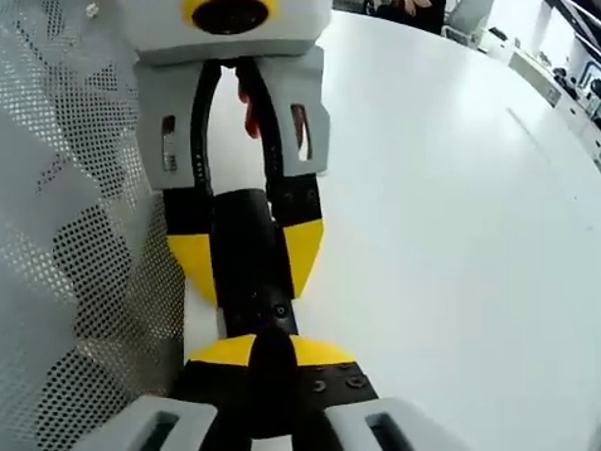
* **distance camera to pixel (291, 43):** 3.1 inches
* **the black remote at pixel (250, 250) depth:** 5.7 inches
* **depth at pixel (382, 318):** 6.1 inches
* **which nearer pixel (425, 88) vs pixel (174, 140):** pixel (174, 140)
